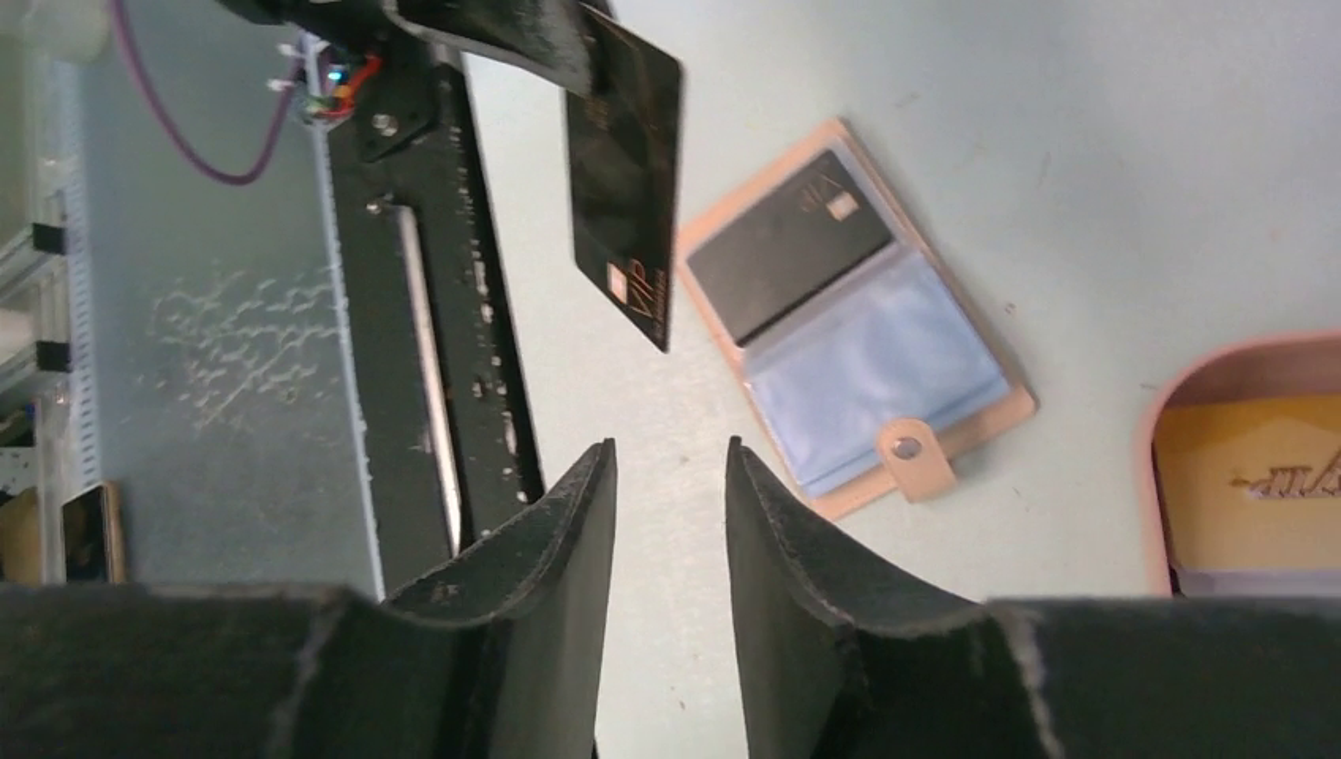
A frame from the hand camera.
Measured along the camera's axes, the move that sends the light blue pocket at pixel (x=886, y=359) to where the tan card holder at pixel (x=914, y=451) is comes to 0 cm right, 4 cm down and 3 cm back.
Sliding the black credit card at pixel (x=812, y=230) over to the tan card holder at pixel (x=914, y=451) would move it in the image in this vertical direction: down.
